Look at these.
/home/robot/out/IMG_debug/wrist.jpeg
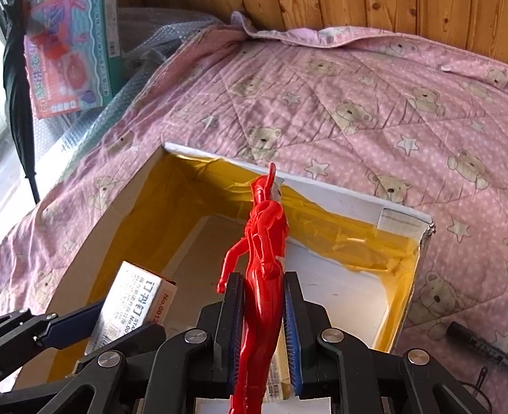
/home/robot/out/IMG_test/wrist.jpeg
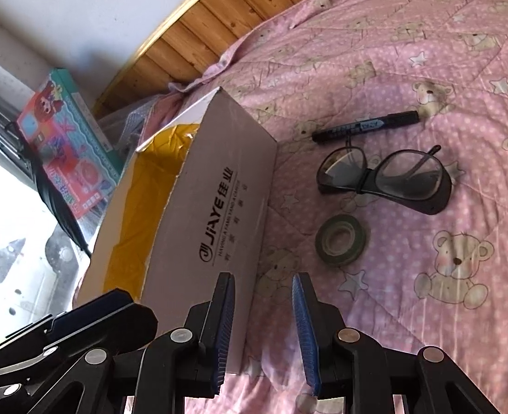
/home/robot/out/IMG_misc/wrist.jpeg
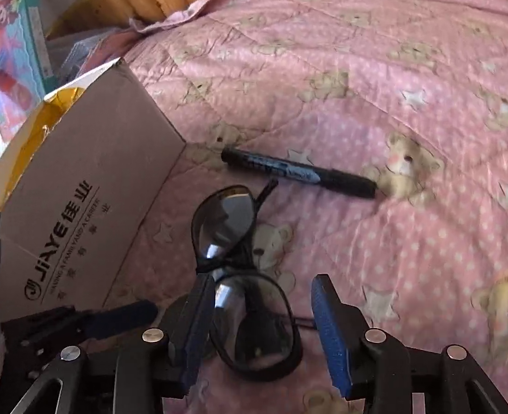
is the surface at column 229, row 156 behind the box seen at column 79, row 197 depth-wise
Yes.

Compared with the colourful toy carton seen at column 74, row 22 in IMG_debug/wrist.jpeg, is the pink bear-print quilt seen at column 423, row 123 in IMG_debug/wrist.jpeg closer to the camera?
Yes.

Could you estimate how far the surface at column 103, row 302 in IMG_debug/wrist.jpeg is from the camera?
Approximately 151 mm.

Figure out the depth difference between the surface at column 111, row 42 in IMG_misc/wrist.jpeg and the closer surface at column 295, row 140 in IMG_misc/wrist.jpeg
Approximately 332 mm.

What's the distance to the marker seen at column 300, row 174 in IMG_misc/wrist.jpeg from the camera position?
Approximately 205 mm.

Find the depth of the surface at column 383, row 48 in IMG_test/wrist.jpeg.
Approximately 326 mm.

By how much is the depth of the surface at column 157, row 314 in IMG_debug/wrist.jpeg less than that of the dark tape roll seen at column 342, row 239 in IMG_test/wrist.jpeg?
106 mm.

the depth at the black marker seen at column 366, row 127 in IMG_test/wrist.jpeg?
Approximately 286 mm.

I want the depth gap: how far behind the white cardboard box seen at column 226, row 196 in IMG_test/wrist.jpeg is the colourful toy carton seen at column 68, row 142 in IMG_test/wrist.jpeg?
Approximately 505 mm.

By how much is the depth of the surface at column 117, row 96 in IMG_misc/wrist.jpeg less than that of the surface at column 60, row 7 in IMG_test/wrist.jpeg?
372 mm.

